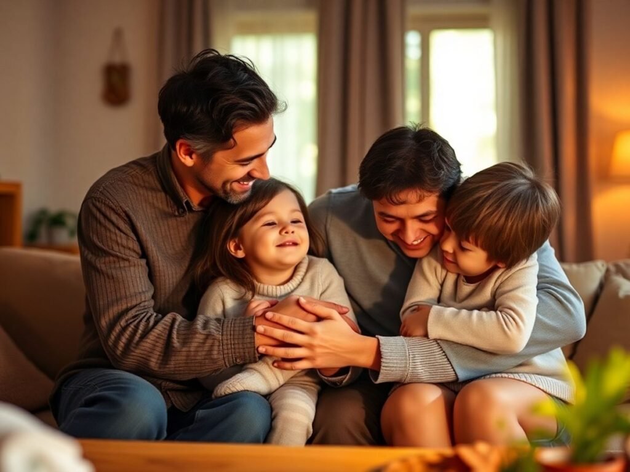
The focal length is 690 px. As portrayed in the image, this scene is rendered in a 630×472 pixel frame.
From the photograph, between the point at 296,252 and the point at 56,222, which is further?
the point at 56,222

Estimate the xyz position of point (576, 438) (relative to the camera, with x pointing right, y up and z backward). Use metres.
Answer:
(0.30, -0.23, -0.79)

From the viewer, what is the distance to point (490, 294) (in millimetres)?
1688

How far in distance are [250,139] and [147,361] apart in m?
0.61

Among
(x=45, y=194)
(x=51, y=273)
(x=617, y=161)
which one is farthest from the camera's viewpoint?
(x=45, y=194)

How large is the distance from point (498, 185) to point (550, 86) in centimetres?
335

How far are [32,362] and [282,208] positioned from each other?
0.98 metres

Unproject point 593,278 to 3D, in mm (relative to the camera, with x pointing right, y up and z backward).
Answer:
(892, -137, -2213)

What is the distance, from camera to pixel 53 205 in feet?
17.0

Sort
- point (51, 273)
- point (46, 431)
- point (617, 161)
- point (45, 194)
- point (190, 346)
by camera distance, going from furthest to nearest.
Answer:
point (45, 194)
point (617, 161)
point (51, 273)
point (190, 346)
point (46, 431)

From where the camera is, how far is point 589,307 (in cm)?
215

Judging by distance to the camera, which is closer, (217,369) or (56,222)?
(217,369)

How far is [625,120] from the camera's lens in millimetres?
4668

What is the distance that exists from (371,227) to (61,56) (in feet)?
13.2

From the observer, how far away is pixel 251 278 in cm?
185

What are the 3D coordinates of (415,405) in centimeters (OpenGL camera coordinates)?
(22, -38, -154)

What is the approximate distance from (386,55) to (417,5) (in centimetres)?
44

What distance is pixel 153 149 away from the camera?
5027 millimetres

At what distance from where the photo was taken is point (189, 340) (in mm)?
1603

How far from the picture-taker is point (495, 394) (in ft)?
4.91

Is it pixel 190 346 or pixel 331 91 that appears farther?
pixel 331 91

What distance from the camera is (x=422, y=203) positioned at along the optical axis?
169cm

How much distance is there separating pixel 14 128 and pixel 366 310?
360 cm
